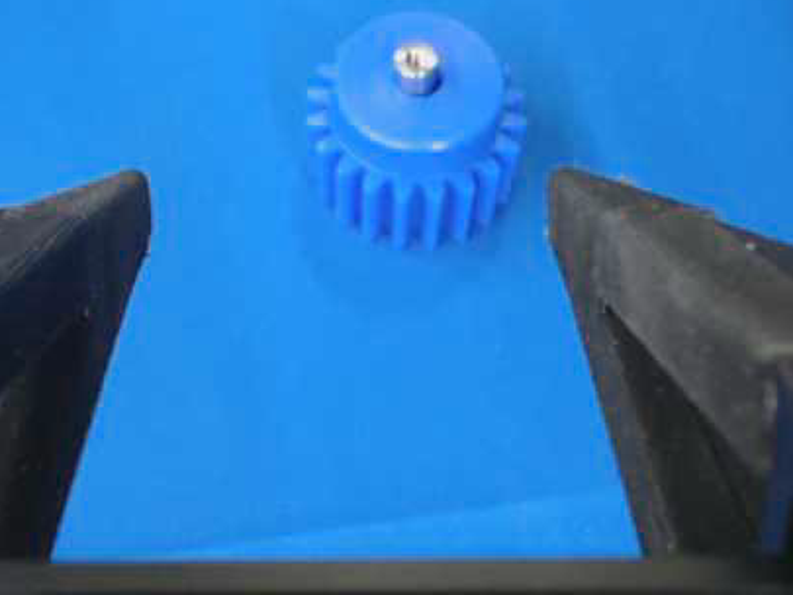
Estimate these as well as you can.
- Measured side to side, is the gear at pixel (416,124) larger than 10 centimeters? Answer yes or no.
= No.
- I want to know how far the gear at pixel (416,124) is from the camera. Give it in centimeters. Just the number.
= 34.8
